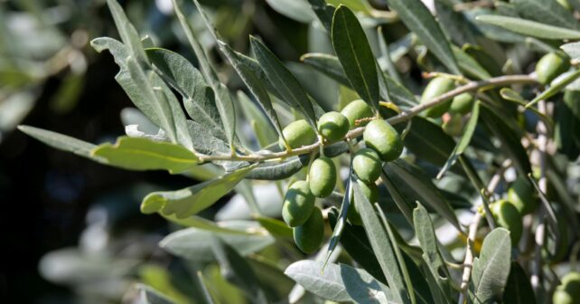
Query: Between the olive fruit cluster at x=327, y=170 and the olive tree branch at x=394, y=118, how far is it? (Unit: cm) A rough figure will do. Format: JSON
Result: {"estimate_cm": 7}
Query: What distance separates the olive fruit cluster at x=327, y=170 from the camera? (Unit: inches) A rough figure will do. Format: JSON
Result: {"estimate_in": 20}
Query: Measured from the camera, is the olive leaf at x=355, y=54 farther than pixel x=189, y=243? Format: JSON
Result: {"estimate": false}
